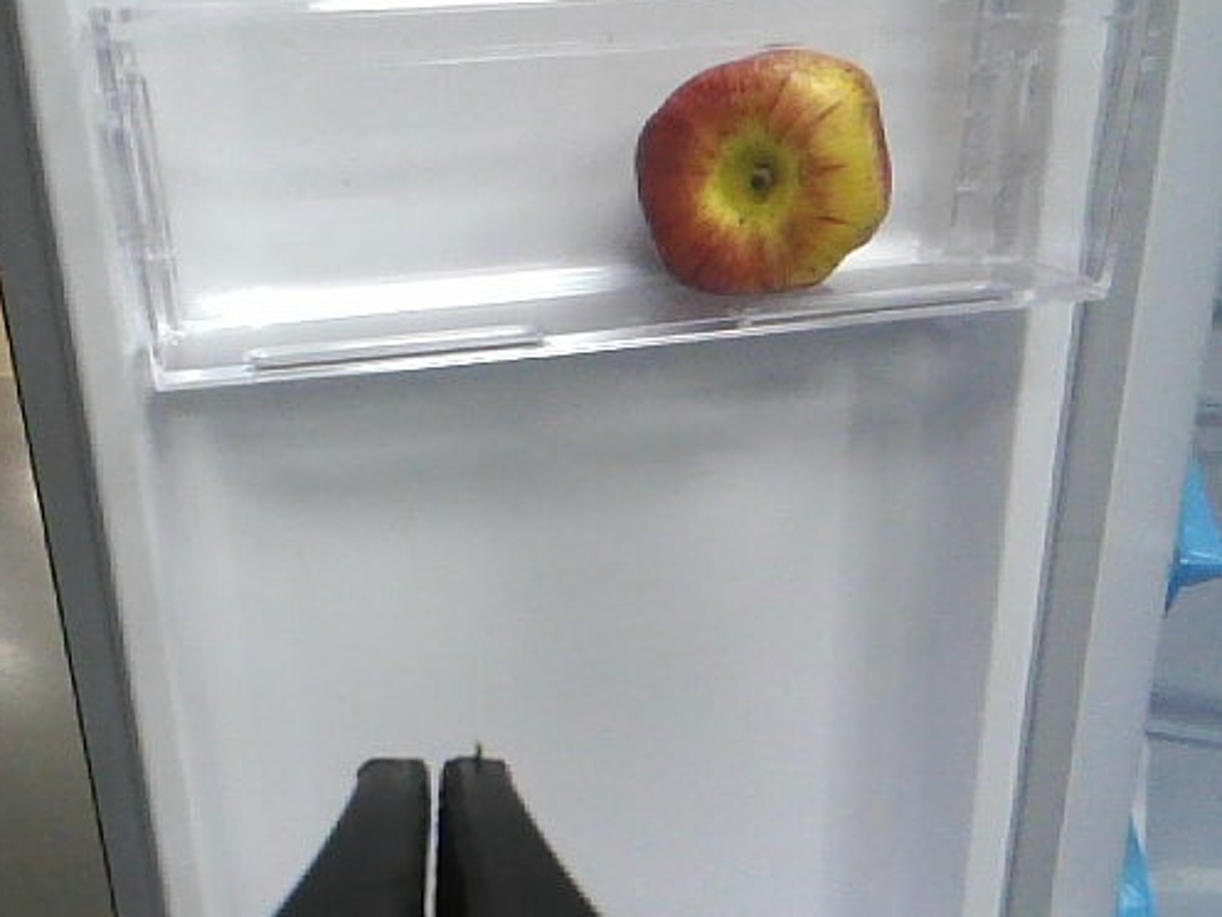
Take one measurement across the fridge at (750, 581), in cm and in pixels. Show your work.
Physical span ≈ 38.8 cm
Endpoints: (57, 581), (1164, 581)
Apparent span = 1164 - 57 = 1107 px
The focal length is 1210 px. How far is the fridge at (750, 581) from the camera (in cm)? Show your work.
Depth = focal length · physical span / apparent span = 1210 · 38.8 / 1107 = 42.4 cm
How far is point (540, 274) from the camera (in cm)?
39.4
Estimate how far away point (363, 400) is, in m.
0.398
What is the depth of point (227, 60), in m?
0.359
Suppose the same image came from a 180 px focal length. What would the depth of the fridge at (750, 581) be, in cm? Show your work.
Depth = focal length · physical span / apparent span = 180 · 38.8 / 1107 = 6.3 cm
